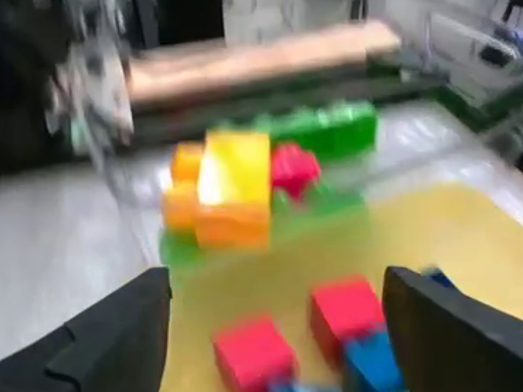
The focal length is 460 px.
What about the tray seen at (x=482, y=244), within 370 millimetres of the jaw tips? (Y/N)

Y

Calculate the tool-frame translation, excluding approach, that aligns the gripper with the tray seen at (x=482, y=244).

152 millimetres to the right / 65 millimetres down

